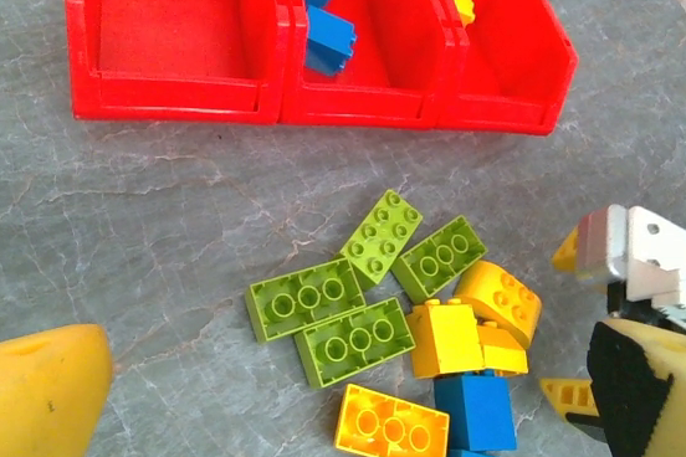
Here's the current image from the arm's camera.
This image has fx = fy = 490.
(1) how far is the green lego @ (343, 345) away from the gripper tips
(A) 19.4cm (B) 38.1cm (C) 9.8cm
Solution: A
(2) How far does the big blue brick @ (333, 35) sit to either side of the jaws, in centimeters?
Solution: left: 1.0cm
(3) Distance and direction, both horizontal and vertical, from the gripper's aim to the three-bin red tray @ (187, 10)?
(A) left: 12.1cm, up: 1.8cm (B) right: 12.1cm, up: 1.8cm
Solution: A
(4) What is the depth value of the three-bin red tray?
(A) 36.7cm (B) 20.6cm
Solution: A
